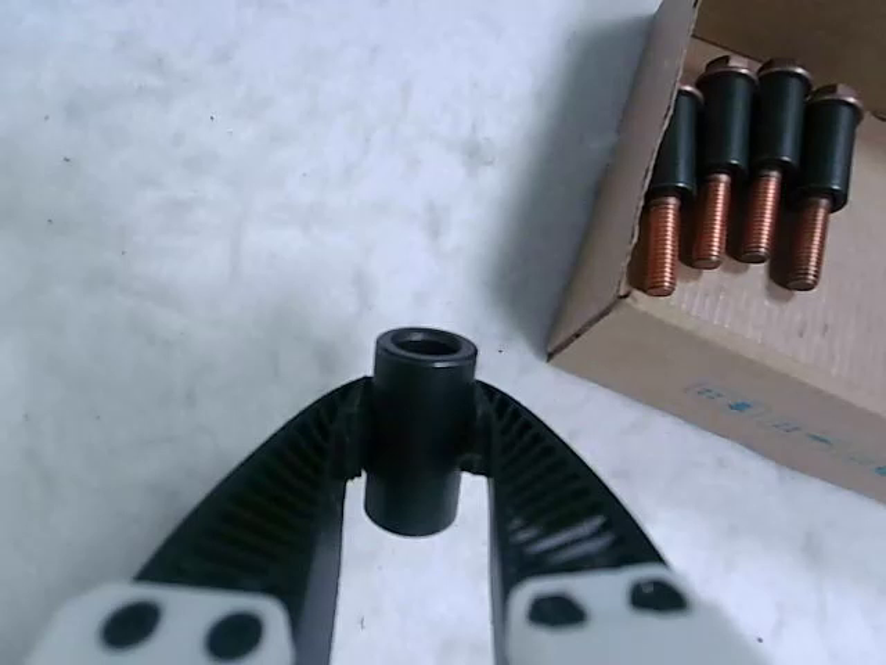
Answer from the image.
The span of the black sleeve from edge to edge is 2.1 centimetres.
The object referred to as the black sleeve is roughly 4.2 centimetres long.
